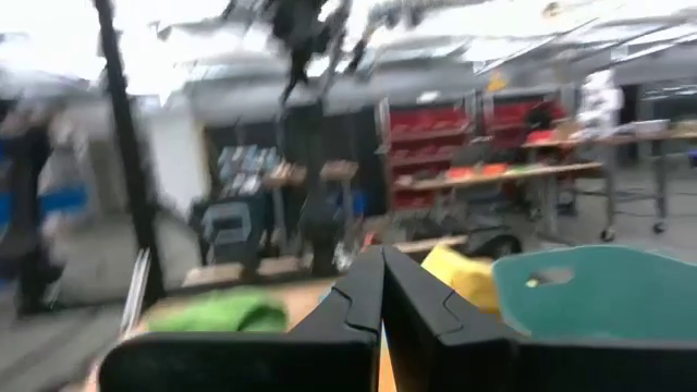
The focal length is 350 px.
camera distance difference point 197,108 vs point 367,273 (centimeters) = 485
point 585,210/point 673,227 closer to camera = point 673,227
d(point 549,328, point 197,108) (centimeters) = 528
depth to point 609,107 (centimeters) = 309
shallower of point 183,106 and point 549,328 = point 549,328
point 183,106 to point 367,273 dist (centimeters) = 555
